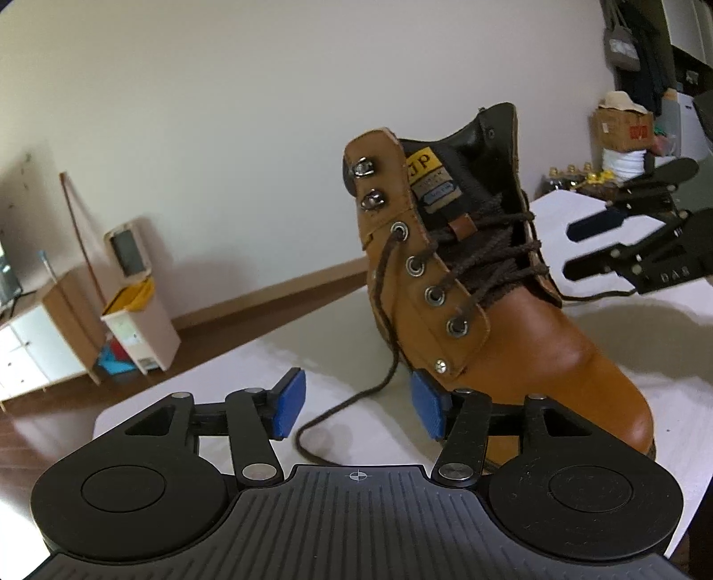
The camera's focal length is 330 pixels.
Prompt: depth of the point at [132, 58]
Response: approximately 0.94 m

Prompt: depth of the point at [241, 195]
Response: approximately 1.42 m

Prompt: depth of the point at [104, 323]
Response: approximately 1.48 m

